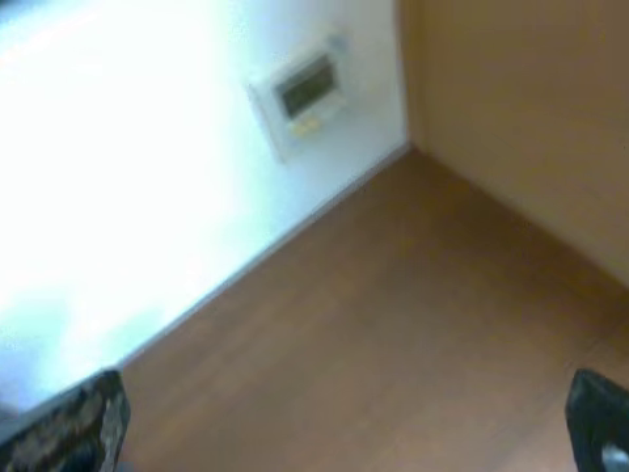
Depth reading at pixel (x=169, y=361) in centimeters? Round it. Tell me briefly.
Answer:
In camera coordinates, pixel (x=169, y=361) has a depth of 60 centimetres.
i need the depth for pixel (x=309, y=251)
Use centimeters. Round it. Answer in a sentence.
Answer:
From the viewpoint of this photo, pixel (x=309, y=251) is 65 centimetres away.
is pixel (x=503, y=279) closer than 110 centimetres to the camera
True or false?
Answer:
true
Please tell me the depth of pixel (x=193, y=106) as seen from the camera. Use centimeters. Round it. Tell me briefly.
Answer:
The camera sees pixel (x=193, y=106) at a depth of 44 centimetres.
Camera-to-pixel (x=253, y=340) range in centimeters? Round it. Answer in a sentence.
Answer:
From the look of it, pixel (x=253, y=340) is 59 centimetres from the camera.
